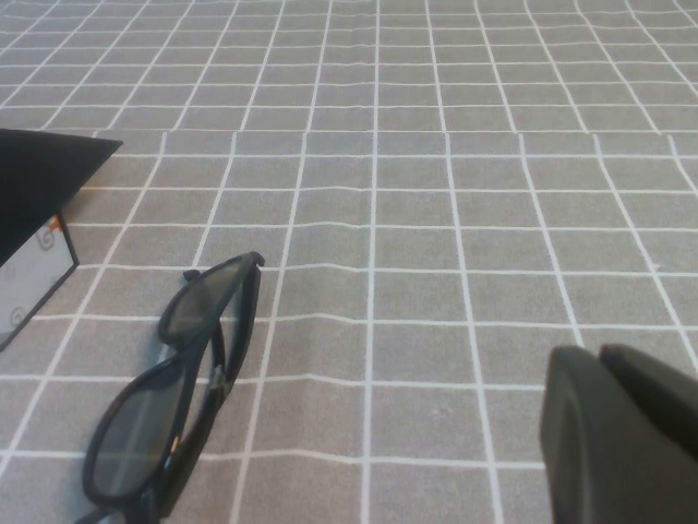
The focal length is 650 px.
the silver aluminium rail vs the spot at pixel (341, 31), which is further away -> not in this picture
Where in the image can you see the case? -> (39, 218)
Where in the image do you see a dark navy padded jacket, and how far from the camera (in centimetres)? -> dark navy padded jacket not found
